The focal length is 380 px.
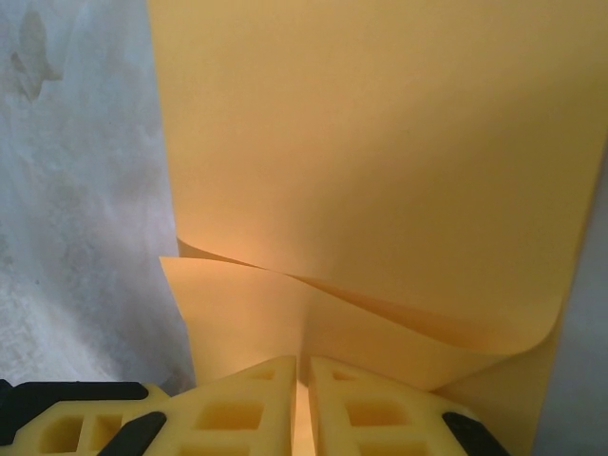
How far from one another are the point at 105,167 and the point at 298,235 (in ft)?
0.28

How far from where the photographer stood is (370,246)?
0.07 m

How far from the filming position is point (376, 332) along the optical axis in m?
0.08

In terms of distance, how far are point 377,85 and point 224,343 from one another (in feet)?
0.27

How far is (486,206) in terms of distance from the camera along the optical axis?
58mm

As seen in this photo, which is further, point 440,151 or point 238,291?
point 238,291

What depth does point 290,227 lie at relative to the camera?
0.275ft

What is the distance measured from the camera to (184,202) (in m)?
0.10

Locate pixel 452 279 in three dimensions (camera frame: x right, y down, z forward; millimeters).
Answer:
(26, 8, 65)

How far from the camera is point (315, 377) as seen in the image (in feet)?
0.25

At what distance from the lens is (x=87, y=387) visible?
125 mm

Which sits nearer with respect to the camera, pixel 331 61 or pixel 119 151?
pixel 331 61

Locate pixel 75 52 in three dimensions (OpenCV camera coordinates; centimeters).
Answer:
(-7.5, -5.9, 12.1)

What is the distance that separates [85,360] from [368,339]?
0.582 ft

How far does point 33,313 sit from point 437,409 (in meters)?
0.25

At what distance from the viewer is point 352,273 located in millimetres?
77

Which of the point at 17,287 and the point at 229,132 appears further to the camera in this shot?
the point at 17,287

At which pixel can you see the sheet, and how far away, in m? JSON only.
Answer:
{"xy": [379, 161], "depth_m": 0.068}
